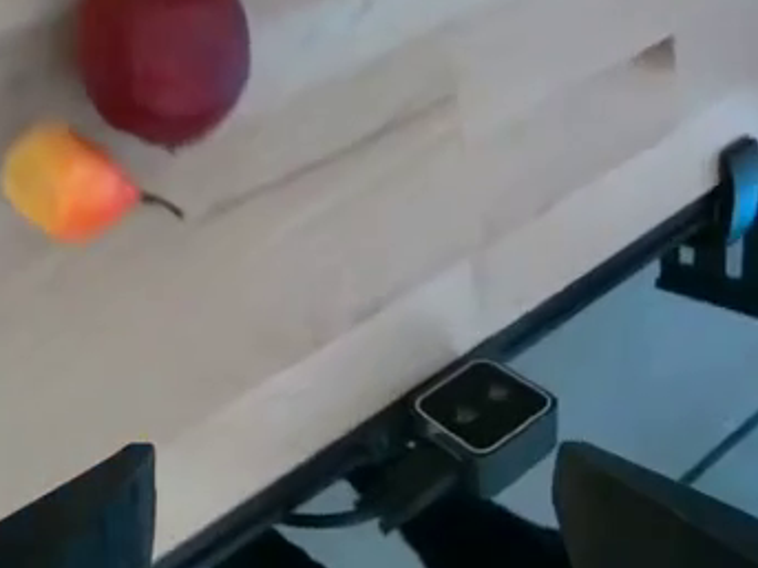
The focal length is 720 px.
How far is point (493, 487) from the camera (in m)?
0.288
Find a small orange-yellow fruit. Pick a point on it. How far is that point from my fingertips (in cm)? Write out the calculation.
Where the fingertips would meet: pixel (353, 468), depth: about 11.0 cm
Small orange-yellow fruit: pixel (71, 184), depth: about 18.5 cm
Forward = object depth - fingertip depth = 18.5 - 11.0 = 7.5 cm
Right of the fingertips: about -6.6 cm
Down from the fingertips: about -6.0 cm
Total distance = sqrt(forward^2 + right^2 + down^2) = sqrt(7.5^2 + (-6.6)^2 + (-6.0)^2) = 11.7 cm
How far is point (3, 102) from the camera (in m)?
0.193
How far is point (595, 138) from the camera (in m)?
0.330
